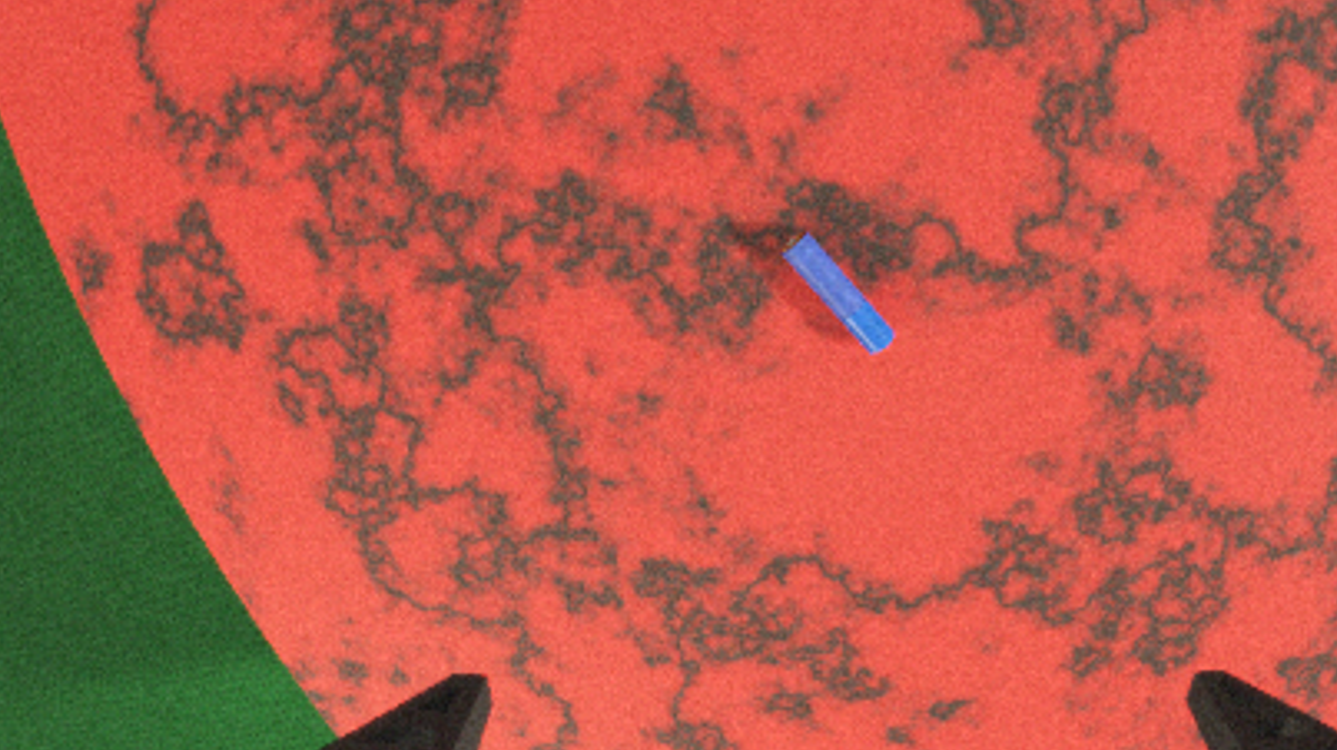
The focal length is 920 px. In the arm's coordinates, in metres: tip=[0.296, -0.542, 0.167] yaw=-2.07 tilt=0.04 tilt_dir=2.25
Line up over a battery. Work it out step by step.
Battery: pixel (837, 293)
Going straight down, the gripper lands at: (819, 285)
Gap right in the picture ~ 0.006 m
Gap up in the picture ~ -0.002 m
Picture right, in the arm's axes = (cos(yaw), sin(yaw)) = (cos(-2.07), sin(-2.07)) = (-0.479, -0.878)
Picture up, in the arm's axes = (-sin(yaw), cos(yaw)) = (0.878, -0.479)
Move = gap right * picture right + gap up * picture up = 0.006 * (-0.479, -0.878) + (-0.002) * (0.878, -0.479) = (-0.005, -0.004) m
New position = tip + move = (0.296, -0.542) + (-0.005, -0.004) = (0.291, -0.546) m
Length of the move = sqrt((-0.005)**2 + (-0.004)**2) = 0.006 m
Lined up before the move (within 0.02 m)? 0.006 < 0.02, so yes
